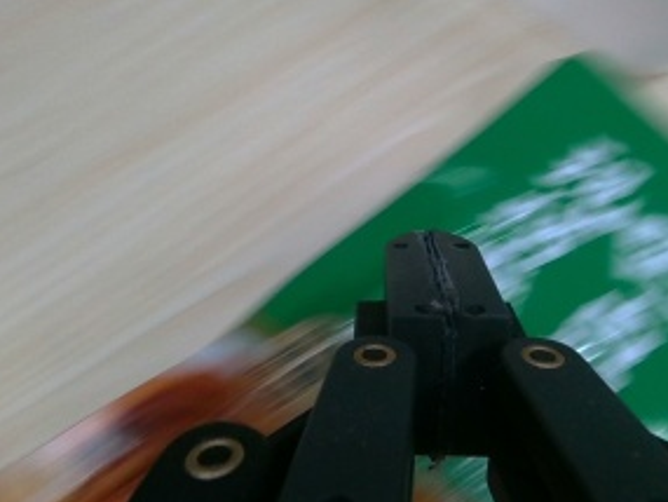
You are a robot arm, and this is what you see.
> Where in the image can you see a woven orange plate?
not visible
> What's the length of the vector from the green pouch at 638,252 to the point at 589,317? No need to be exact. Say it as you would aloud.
one inch
